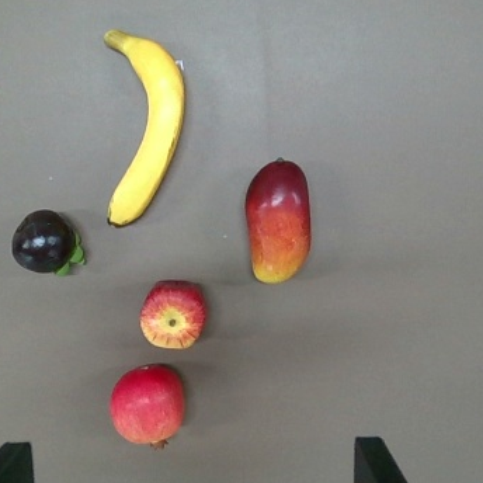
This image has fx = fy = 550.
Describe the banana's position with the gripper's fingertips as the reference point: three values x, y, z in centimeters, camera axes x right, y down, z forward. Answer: -5.9, -22.6, 34.4
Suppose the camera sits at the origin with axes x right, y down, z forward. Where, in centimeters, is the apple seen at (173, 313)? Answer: -5.6, 6.5, 52.2
